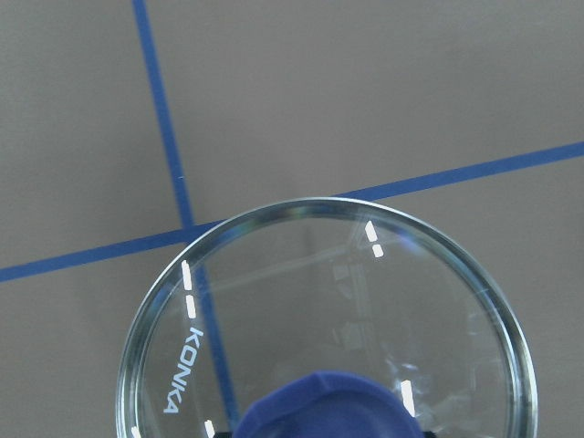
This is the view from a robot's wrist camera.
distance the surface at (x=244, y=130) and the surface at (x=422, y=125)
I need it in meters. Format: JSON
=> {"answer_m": 0.135}
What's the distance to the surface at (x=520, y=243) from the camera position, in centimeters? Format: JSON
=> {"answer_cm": 31.5}
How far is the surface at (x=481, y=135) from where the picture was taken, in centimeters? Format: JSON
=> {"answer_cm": 31.8}
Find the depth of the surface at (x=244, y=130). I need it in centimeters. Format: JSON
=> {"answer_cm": 32.5}
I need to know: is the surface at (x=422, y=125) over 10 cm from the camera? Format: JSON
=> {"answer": true}
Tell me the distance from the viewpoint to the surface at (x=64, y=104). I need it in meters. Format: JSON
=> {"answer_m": 0.331}
